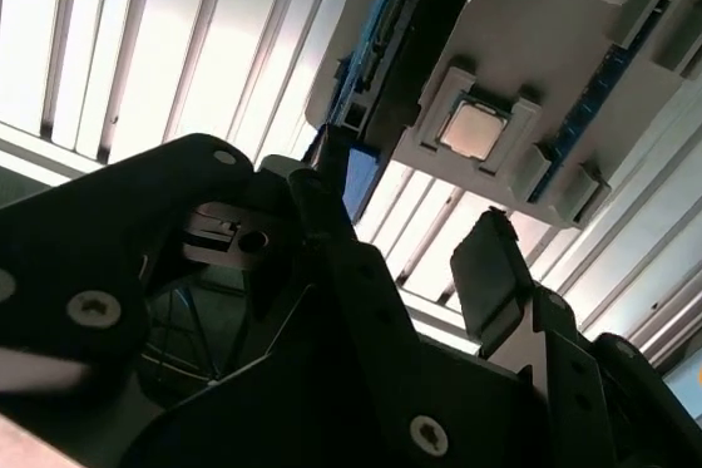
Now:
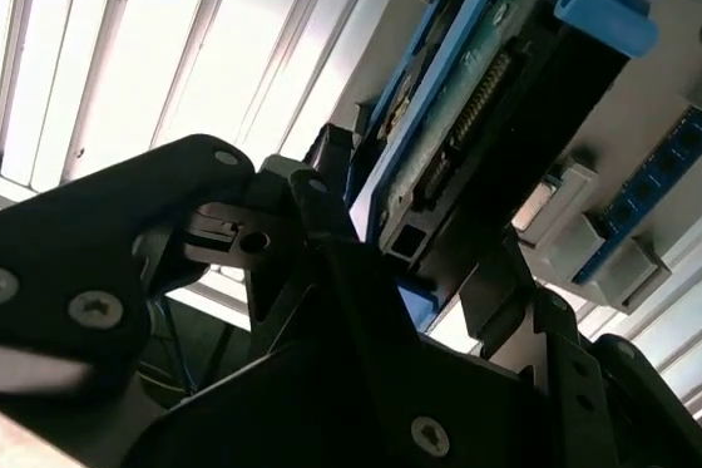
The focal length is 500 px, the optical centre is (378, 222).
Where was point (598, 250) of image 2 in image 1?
[546, 172]
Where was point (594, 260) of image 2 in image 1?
[544, 181]
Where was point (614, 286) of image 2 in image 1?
[566, 206]
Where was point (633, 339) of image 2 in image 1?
[594, 260]
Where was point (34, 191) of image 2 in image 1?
[77, 155]
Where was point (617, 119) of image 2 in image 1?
[552, 60]
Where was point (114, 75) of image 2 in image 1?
[140, 51]
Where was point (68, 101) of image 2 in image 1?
[103, 75]
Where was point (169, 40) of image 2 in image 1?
[183, 18]
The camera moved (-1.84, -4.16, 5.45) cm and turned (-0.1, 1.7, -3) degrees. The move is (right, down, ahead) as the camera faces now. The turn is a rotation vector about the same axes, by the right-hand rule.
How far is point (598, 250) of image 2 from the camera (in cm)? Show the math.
Same point in image 1: (546, 172)
Lens distortion: small
Without the rotation = (546, 172) rotated by (0.1, -1.7, 3) degrees = (532, 180)
Shift in y = 180 - 250 = -70 px
Pixels from centre = 180 - 222 = -42 px
Depth = (focal length * move down - pixels from centre * move ahead) / shift = (500 * (-4.16) - (-42) * 5.45) / (-70) = (-2080 - (-228.9)) / (-70) = -1851.1 / (-70) = 26.4 cm
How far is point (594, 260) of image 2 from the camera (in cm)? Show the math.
Same point in image 1: (544, 181)
Lens distortion: small
Without the rotation = (544, 181) rotated by (0.1, -1.7, 3) degrees = (530, 189)
Shift in y = 189 - 260 = -71 px
Pixels from centre = 189 - 222 = -33 px
Depth = (focal length * move down - pixels from centre * move ahead) / shift = (500 * (-4.16) - (-33) * 5.45) / (-71) = (-2080 - (-179.85)) / (-71) = -1900.15 / (-71) = 26.8 cm
